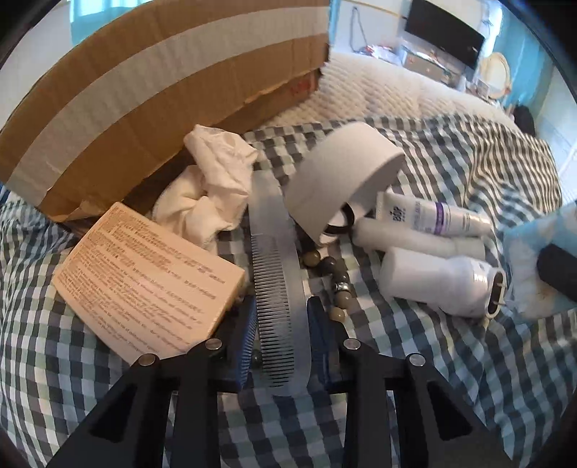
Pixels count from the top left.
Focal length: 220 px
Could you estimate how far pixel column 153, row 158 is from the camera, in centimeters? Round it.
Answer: 12 cm
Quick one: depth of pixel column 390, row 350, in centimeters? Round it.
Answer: 11 cm
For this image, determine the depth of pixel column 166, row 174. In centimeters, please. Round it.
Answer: 14 cm
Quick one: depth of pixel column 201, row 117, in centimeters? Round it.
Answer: 12 cm
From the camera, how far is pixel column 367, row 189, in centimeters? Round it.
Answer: 16 cm
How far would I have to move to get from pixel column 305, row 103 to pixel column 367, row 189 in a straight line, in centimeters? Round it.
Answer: 13 cm
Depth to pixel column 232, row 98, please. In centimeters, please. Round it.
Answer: 12 cm
